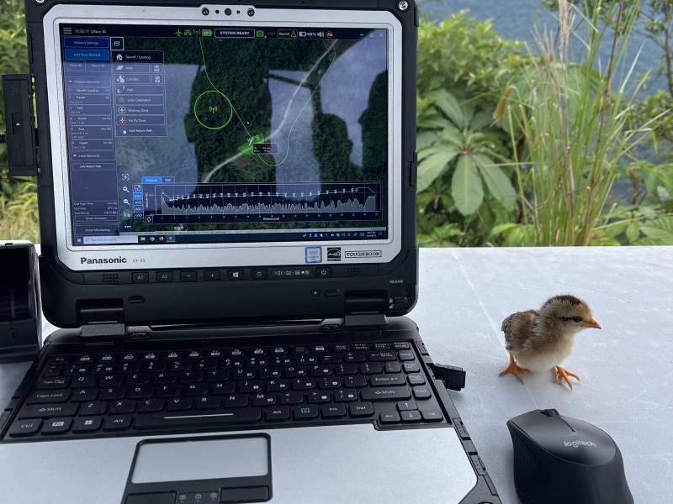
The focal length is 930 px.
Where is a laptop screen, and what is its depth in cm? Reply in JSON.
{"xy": [225, 134], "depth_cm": 73.1}
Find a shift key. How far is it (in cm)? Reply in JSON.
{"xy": [48, 411], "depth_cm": 63.8}
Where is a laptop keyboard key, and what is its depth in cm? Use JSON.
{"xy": [198, 419], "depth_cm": 63.5}
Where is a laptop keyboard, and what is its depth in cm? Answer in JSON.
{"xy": [225, 389], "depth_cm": 66.2}
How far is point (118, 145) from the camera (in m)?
0.720
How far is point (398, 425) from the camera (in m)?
0.633
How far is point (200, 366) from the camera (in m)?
0.691
